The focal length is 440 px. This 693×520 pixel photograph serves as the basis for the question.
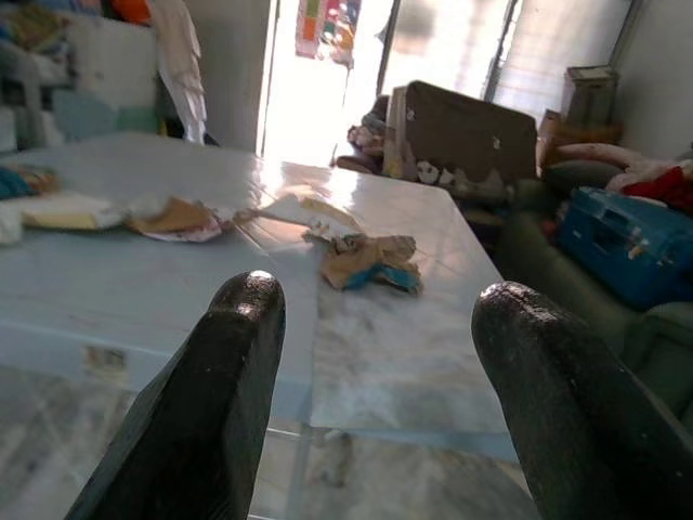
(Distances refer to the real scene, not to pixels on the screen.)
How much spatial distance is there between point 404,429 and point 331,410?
51mm

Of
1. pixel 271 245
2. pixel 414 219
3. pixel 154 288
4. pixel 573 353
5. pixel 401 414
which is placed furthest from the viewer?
pixel 414 219

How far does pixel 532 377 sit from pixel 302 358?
28.3cm

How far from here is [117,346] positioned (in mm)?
326

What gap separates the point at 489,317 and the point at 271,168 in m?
0.892

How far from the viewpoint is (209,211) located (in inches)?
22.58

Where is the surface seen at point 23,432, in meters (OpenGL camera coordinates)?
(-0.797, -0.422, -1.087)

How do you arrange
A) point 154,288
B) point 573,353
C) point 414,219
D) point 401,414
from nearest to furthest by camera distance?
point 573,353 < point 401,414 < point 154,288 < point 414,219

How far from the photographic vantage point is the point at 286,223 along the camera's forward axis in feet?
2.012

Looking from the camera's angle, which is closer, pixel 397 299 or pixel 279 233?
pixel 397 299

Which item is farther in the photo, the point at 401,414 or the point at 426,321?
the point at 426,321

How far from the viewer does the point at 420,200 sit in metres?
0.908

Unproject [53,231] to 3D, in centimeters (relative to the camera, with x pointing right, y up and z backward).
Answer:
(-31.2, 3.0, -46.7)

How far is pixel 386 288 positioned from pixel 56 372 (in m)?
0.302

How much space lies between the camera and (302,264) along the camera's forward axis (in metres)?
0.504

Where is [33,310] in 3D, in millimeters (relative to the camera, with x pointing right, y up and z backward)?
(-244, -39, -342)

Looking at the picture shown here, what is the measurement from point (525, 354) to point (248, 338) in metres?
0.048

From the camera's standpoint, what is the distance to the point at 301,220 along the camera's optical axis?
0.575 metres

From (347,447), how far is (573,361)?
1.259 m

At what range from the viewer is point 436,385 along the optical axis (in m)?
0.339

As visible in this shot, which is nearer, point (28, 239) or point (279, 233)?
point (28, 239)

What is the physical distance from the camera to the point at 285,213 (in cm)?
57.6

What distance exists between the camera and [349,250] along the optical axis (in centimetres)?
49.8
